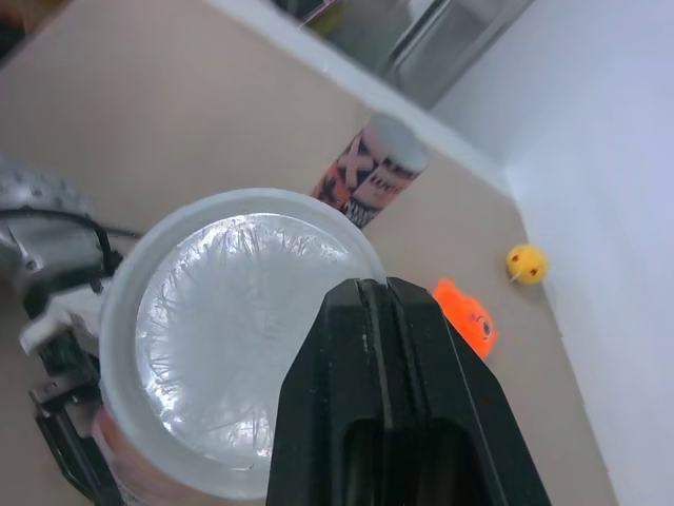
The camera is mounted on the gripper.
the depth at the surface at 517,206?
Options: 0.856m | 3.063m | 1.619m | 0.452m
0.856m
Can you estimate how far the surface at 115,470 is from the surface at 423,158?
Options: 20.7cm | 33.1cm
33.1cm
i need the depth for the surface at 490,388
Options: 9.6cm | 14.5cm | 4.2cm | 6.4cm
6.4cm
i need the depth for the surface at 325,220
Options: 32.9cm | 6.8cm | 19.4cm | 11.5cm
11.5cm
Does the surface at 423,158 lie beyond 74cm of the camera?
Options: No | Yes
No
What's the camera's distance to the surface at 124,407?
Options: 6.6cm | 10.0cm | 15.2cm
10.0cm
